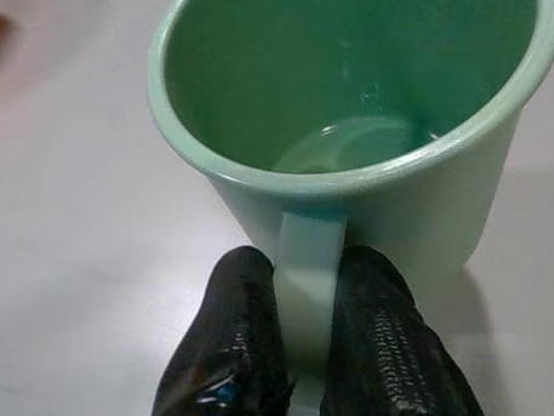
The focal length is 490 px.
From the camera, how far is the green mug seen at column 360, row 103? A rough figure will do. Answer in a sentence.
The green mug seen at column 360, row 103 lies at roughly 0.16 m from the camera.
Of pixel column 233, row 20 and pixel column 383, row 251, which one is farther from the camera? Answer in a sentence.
Comparing pixel column 383, row 251 with pixel column 233, row 20, the object at greater depth is pixel column 233, row 20.
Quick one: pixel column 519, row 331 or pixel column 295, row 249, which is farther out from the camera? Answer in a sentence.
Comparing pixel column 519, row 331 and pixel column 295, row 249, the more distant object is pixel column 519, row 331.
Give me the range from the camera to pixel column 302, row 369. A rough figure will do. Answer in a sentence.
The depth of pixel column 302, row 369 is 0.08 m.
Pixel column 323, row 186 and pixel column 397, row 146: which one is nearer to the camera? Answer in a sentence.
Of pixel column 323, row 186 and pixel column 397, row 146, the camera is closer to pixel column 323, row 186.
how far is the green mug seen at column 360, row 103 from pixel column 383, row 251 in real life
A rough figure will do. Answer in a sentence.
A straight line from pixel column 383, row 251 to the green mug seen at column 360, row 103 would be 0.08 m long.
